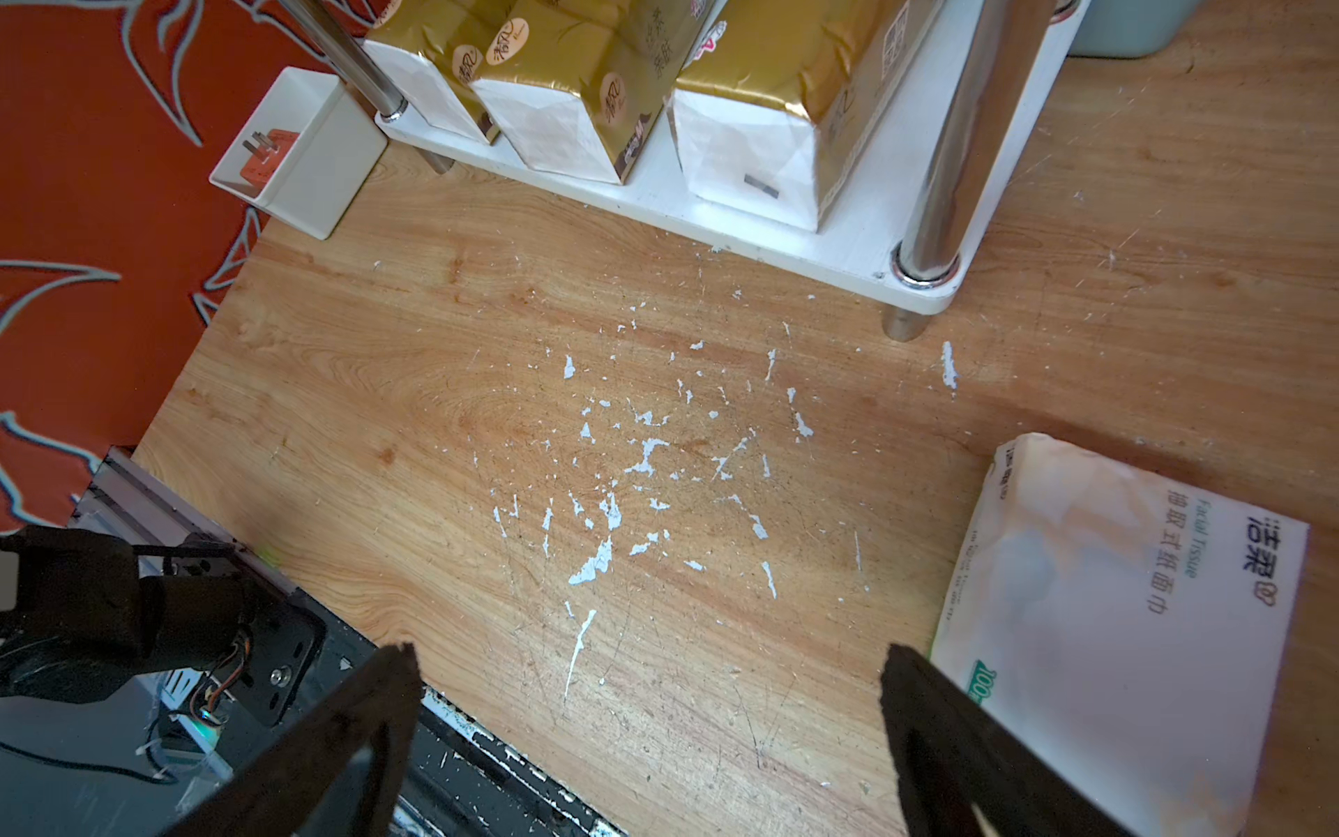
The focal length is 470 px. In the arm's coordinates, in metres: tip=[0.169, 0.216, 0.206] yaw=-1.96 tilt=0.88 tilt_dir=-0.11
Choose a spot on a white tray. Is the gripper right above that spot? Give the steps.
White tray: at (844, 254)
Spot straight below the gripper: (764, 630)
Error right in the picture ≈ 0.062 m
Error up in the picture ≈ 0.178 m
Picture right, in the arm's axes = (cos(yaw), sin(yaw)) = (cos(-1.96), sin(-1.96)) = (-0.379, -0.925)
Picture up, in the arm's axes = (-sin(yaw), cos(yaw)) = (0.925, -0.379)
Move = error right × picture right + error up × picture up = 0.062 × (-0.379, -0.925) + 0.178 × (0.925, -0.379) = (0.141, -0.125) m
Goal = tip + move = (0.169, 0.216) + (0.141, -0.125) = (0.310, 0.091) m
Distance to move = √(0.141² + (-0.125)²) = 0.188 m
Lined up (within 0.02 m)? 0.188 ≥ 0.02, so no
